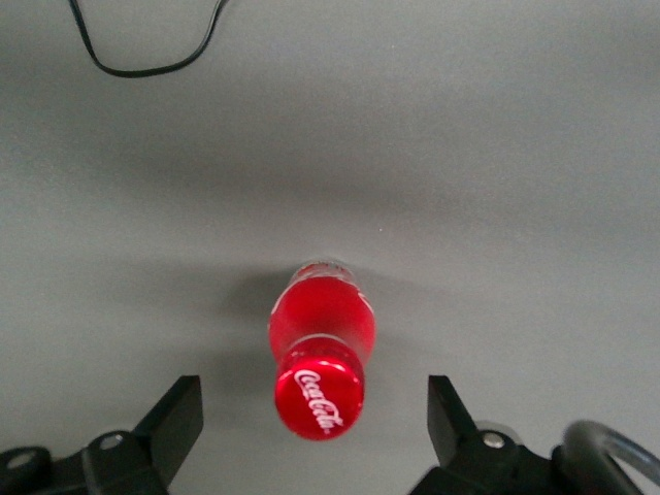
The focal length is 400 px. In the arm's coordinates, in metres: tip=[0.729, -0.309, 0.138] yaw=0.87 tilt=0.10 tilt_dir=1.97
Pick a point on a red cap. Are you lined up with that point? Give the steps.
Red cap: at (321, 398)
Spot straight below the gripper: (309, 384)
Error right in the picture ≈ 0.005 m
Error up in the picture ≈ 0.016 m, after correcting for the viewing angle (in raw pixels, the point is below the landing spot)
Picture right, in the arm's axes = (cos(yaw), sin(yaw)) = (cos(0.87), sin(0.87)) = (0.645, 0.764)
Picture up, in the arm's axes = (-sin(yaw), cos(yaw)) = (-0.764, 0.645)
Move = error right × picture right + error up × picture up = 0.005 × (0.645, 0.764) + 0.016 × (-0.764, 0.645) = (-0.009, 0.014) m
New position = tip + move = (0.729, -0.309) + (-0.009, 0.014) = (0.720, -0.295) m
Length of the move = √((-0.009)² + 0.014²) = 0.017 m
Lined up (within 0.02 m)? 0.017 < 0.02, so yes
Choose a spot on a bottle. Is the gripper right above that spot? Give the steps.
Bottle: at (322, 315)
Spot straight below the gripper: (309, 384)
Error right in the picture ≈ 0.006 m
Error up in the picture ≈ 0.029 m
Picture right, in the arm's axes = (cos(yaw), sin(yaw)) = (cos(0.87), sin(0.87)) = (0.645, 0.764)
Picture up, in the arm's axes = (-sin(yaw), cos(yaw)) = (-0.764, 0.645)
Move = error right × picture right + error up × picture up = 0.006 × (0.645, 0.764) + 0.029 × (-0.764, 0.645) = (-0.018, 0.023) m
New position = tip + move = (0.729, -0.309) + (-0.018, 0.023) = (0.711, -0.286) m
Length of the move = √((-0.018)² + 0.023²) = 0.029 m
Lined up (within 0.02 m)? 0.029 ≥ 0.02, so no
